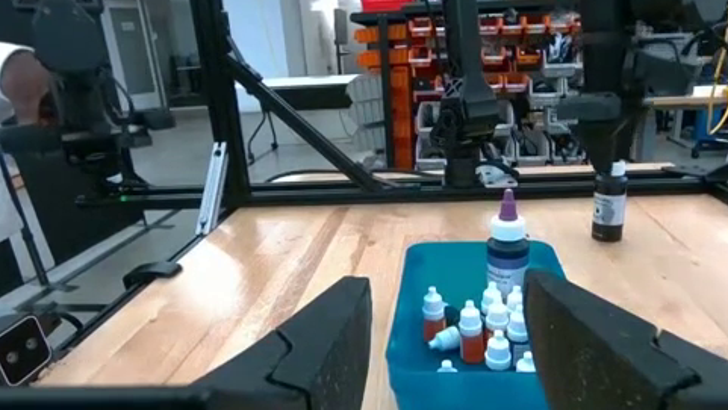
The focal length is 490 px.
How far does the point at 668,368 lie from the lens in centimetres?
6.0

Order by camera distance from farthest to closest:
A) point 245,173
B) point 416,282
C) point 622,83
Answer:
1. point 245,173
2. point 622,83
3. point 416,282

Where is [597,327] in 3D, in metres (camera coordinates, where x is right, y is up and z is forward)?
(0.036, -0.019, 0.073)

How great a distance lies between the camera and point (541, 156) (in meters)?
2.733

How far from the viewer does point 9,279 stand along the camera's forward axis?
121.99 inches

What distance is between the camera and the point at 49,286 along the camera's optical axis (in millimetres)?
3168

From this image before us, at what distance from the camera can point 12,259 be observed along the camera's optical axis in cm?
311.3

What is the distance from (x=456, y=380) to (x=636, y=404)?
8.90 inches

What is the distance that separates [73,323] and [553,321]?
53.5cm

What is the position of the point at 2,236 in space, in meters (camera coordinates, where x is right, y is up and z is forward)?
(-2.081, -0.183, 3.002)

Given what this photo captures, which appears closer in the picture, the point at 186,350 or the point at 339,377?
the point at 339,377

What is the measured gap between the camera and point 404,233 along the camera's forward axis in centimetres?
67.6

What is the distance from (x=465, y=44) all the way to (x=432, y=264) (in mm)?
376

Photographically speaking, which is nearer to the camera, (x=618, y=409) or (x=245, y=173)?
(x=618, y=409)

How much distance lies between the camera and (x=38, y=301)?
3037 mm

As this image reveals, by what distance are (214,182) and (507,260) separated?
1.777 ft

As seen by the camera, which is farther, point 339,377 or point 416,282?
point 416,282

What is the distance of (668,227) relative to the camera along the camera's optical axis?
607mm

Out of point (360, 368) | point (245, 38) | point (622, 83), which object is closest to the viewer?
point (360, 368)

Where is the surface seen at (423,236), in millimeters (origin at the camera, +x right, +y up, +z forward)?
(81, -43, 658)

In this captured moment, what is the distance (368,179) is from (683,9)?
20.18 inches

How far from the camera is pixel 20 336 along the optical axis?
1.387 feet

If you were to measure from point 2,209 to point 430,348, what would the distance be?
3357 millimetres
